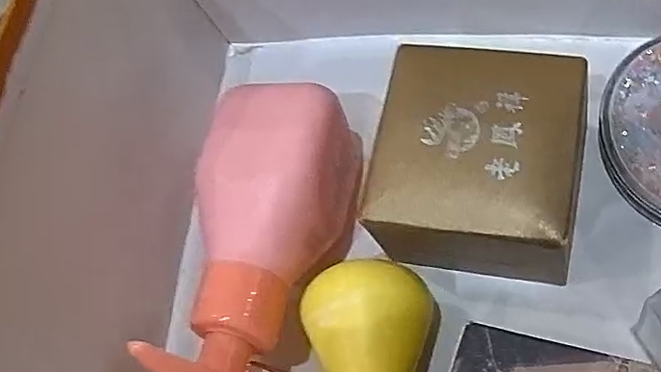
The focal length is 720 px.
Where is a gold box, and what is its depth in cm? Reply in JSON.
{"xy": [478, 157], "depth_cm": 19.4}
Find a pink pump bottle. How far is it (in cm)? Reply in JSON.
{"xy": [277, 186], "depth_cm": 20.7}
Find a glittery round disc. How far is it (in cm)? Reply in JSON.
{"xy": [651, 137], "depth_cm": 21.9}
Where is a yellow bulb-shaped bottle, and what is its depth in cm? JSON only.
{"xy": [368, 320], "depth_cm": 19.8}
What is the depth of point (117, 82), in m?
0.21
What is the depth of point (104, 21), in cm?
20.1
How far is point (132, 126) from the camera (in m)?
0.22
